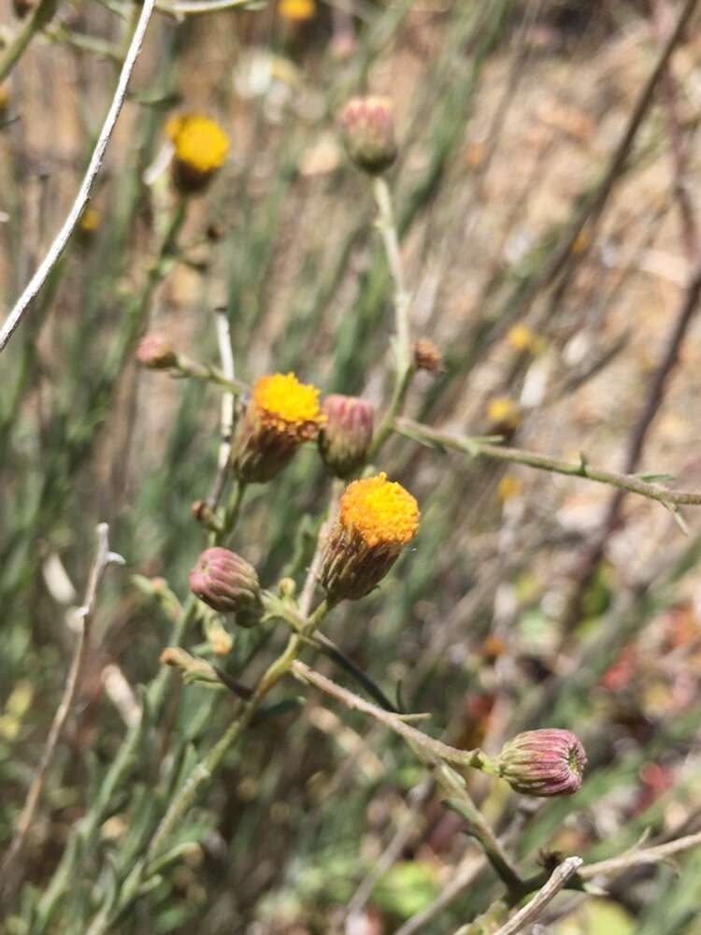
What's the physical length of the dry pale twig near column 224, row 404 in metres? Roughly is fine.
0.02 m

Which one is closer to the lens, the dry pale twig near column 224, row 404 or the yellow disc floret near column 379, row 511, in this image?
the yellow disc floret

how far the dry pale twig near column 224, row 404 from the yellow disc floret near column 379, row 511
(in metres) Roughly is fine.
0.04 m

